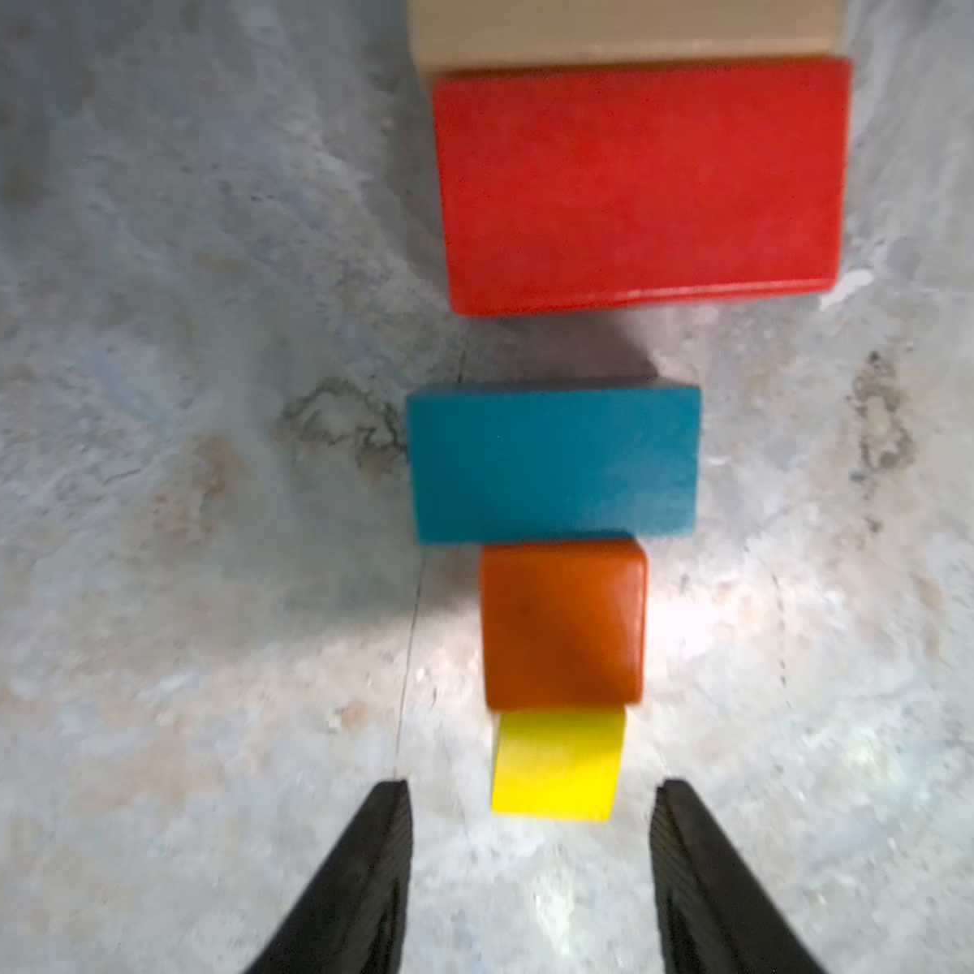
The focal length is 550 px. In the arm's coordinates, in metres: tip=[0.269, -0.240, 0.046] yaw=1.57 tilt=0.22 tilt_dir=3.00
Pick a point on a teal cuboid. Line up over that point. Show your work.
Teal cuboid: at (554, 460)
Going straight down, the gripper lands at: (525, 759)
Gap right in the picture ~ 0.006 m
Gap up in the picture ~ 0.055 m
Picture right, in the arm's axes = (cos(yaw), sin(yaw)) = (cos(1.57), sin(1.57)) = (0.001, 1.000)
Picture up, in the arm's axes = (-sin(yaw), cos(yaw)) = (-1.000, 0.001)
Move = gap right * picture right + gap up * picture up = 0.006 * (0.001, 1.000) + 0.055 * (-1.000, 0.001) = (-0.055, 0.006) m
Goal = tip + move = (0.269, -0.240) + (-0.055, 0.006) = (0.214, -0.234) m
Distance to move = sqrt((-0.055)**2 + 0.006**2) = 0.055 m
Lined up before moving (within 0.02 m)? 0.055 >= 0.02, so no
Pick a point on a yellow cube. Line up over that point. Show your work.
Yellow cube: at (558, 764)
Going straight down, the gripper lands at: (525, 759)
Gap right in the picture ~ 0.007 m
Gap up in the picture ~ -0.001 m
Picture right, in the arm's axes = (cos(yaw), sin(yaw)) = (cos(1.57), sin(1.57)) = (0.001, 1.000)
Picture up, in the arm's axes = (-sin(yaw), cos(yaw)) = (-1.000, 0.001)
Move = gap right * picture right + gap up * picture up = 0.007 * (0.001, 1.000) + (-0.001) * (-1.000, 0.001) = (0.001, 0.007) m
Goal = tip + move = (0.269, -0.240) + (0.001, 0.007) = (0.270, -0.233) m
Distance to move = sqrt(0.001**2 + 0.007**2) = 0.007 m
Lined up before moving (within 0.02 m)? 0.007 < 0.02, so yes
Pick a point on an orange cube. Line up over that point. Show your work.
Orange cube: at (562, 622)
Going straight down, the gripper lands at: (525, 759)
Gap right in the picture ~ 0.007 m
Gap up in the picture ~ 0.028 m
Picture right, in the arm's axes = (cos(yaw), sin(yaw)) = (cos(1.57), sin(1.57)) = (0.001, 1.000)
Picture up, in the arm's axes = (-sin(yaw), cos(yaw)) = (-1.000, 0.001)
Move = gap right * picture right + gap up * picture up = 0.007 * (0.001, 1.000) + 0.028 * (-1.000, 0.001) = (-0.028, 0.007) m
Goal = tip + move = (0.269, -0.240) + (-0.028, 0.007) = (0.241, -0.233) m
Distance to move = sqrt((-0.028)**2 + 0.007**2) = 0.029 m
Lined up before moving (within 0.02 m)? 0.029 >= 0.02, so no
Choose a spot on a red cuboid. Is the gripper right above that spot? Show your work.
Red cuboid: at (639, 180)
Going straight down, the gripper lands at: (525, 759)
Gap right in the picture ~ 0.017 m
Gap up in the picture ~ 0.094 m
Picture right, in the arm's axes = (cos(yaw), sin(yaw)) = (cos(1.57), sin(1.57)) = (0.001, 1.000)
Picture up, in the arm's axes = (-sin(yaw), cos(yaw)) = (-1.000, 0.001)
Move = gap right * picture right + gap up * picture up = 0.017 * (0.001, 1.000) + 0.094 * (-1.000, 0.001) = (-0.094, 0.017) m
Goal = tip + move = (0.269, -0.240) + (-0.094, 0.017) = (0.175, -0.223) m
Distance to move = sqrt((-0.094)**2 + 0.017**2) = 0.096 m
Lined up (within 0.02 m)? 0.096 >= 0.02, so no
